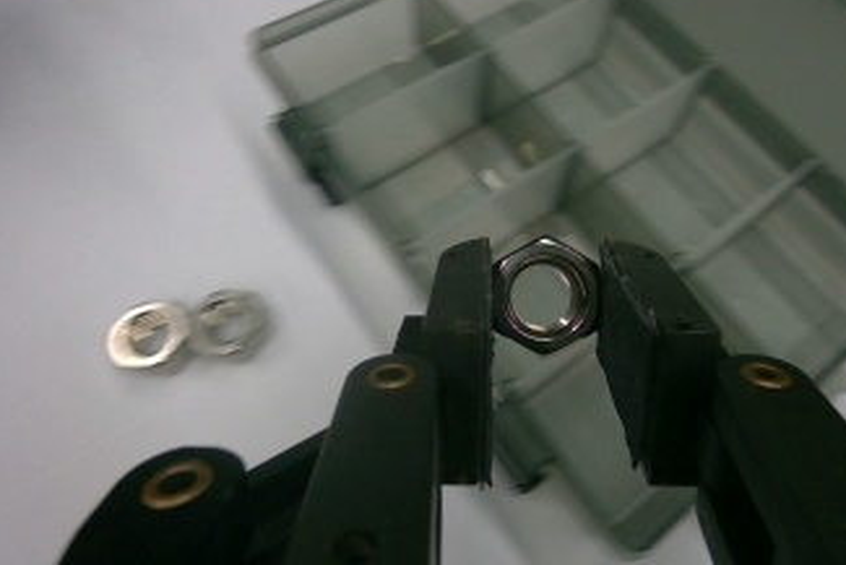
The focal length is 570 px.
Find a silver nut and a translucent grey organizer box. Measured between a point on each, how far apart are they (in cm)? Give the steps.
Silver nut: pixel (152, 324), depth ≈ 18.4 cm
Translucent grey organizer box: pixel (688, 97), depth ≈ 20.5 cm
Gap in the image plane ≈ 19.9 cm
Depth gap = 20.5 − 18.4 = 2.1 cm
Total distance = √(gap in the image plane² + depth gap²) = √(19.9² + 2.1²) = 20.0 cm
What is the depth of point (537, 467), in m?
0.15
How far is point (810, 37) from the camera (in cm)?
26.2
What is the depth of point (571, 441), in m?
0.18
